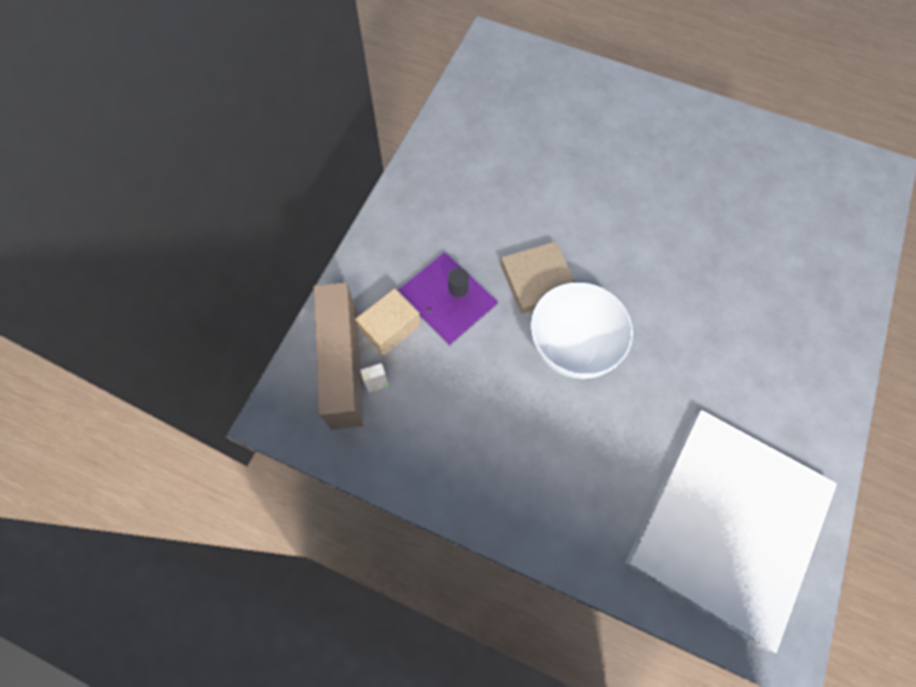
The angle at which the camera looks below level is 68 degrees.
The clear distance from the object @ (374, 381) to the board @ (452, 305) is 0.108 m.
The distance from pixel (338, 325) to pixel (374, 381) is 0.098 m.
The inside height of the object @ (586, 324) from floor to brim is 0.075 m.
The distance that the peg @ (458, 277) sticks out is 0.040 m.
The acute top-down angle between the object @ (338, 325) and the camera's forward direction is 9 degrees.
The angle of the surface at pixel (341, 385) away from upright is 90 degrees.
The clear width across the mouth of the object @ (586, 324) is 0.147 m.
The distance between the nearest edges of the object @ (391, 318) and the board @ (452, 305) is 0.009 m.
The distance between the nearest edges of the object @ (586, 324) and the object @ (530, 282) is 0.019 m.
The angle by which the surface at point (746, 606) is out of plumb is 90 degrees.
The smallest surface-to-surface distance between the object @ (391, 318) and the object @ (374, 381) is 0.033 m.
